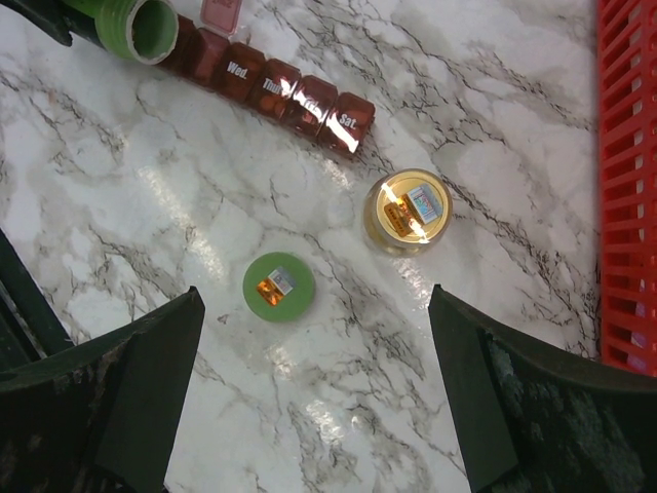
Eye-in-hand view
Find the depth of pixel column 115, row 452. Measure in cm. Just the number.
9.0
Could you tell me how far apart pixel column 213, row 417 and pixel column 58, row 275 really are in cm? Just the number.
16.2
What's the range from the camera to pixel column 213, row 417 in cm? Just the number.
30.0
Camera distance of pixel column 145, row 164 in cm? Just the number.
30.7
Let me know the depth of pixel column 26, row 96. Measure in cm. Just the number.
31.3
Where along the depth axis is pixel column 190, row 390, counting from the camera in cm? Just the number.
30.2
